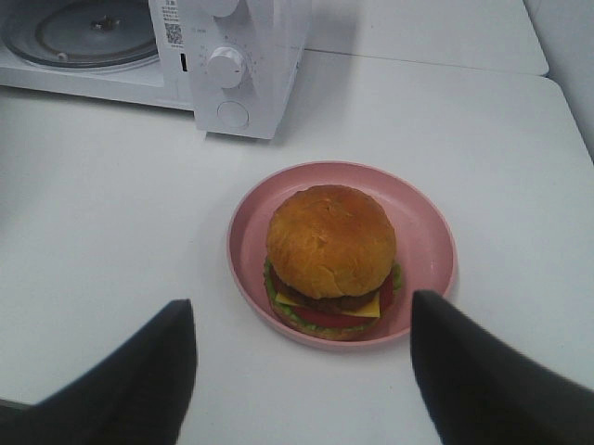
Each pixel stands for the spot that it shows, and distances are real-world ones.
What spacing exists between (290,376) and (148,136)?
33.7 cm

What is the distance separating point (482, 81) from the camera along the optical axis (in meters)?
0.67

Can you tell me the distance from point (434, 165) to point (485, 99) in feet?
0.55

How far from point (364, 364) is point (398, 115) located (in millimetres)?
346

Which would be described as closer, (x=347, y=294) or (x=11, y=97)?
(x=347, y=294)

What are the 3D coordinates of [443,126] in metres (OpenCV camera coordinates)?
(0.185, -0.099, 0.590)

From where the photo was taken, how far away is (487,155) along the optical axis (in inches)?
21.79

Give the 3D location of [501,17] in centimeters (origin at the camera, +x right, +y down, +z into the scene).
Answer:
(35.1, -32.2, 80.4)

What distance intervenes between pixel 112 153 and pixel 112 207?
86 mm

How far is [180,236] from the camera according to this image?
0.45 m

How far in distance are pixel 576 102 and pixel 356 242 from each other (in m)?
0.48

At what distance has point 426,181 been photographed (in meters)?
0.52

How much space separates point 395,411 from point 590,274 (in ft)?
0.79

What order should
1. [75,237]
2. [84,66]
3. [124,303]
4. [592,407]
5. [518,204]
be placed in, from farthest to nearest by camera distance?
1. [84,66]
2. [518,204]
3. [75,237]
4. [124,303]
5. [592,407]

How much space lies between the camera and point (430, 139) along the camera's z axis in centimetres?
57.0

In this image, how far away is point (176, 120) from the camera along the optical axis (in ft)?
1.90

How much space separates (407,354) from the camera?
0.38 m

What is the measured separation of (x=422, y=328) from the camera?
0.11m

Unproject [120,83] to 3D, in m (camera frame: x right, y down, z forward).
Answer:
(-0.200, -0.136, 0.527)

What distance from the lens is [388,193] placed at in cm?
48.5

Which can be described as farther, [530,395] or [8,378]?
[8,378]

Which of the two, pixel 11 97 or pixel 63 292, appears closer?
pixel 63 292

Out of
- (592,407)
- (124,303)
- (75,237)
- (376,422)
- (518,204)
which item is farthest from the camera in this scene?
(518,204)
